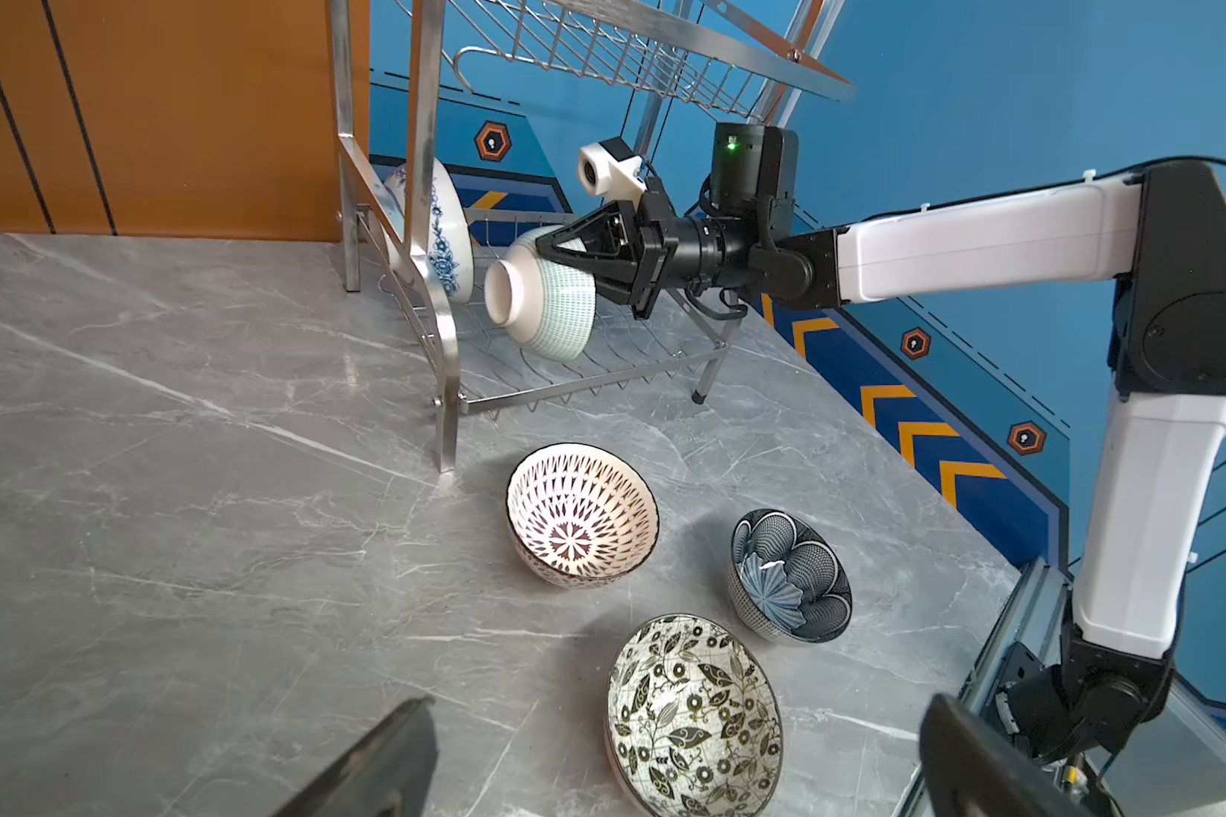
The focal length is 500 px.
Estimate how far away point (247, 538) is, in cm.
31.0
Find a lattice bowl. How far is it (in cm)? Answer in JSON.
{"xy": [580, 498], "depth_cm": 41.2}
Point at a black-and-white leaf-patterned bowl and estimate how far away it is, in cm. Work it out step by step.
Position in the image: (695, 722)
Endpoints: (605, 725), (781, 725)
Apparent span = 781 - 605 = 176 px
Real span ~ 11.0 cm
Distance from the camera = focal length * real span / apparent span = 500 * 11.0 / 176 = 31.2 cm
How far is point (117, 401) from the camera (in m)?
0.330
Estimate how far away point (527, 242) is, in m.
0.409
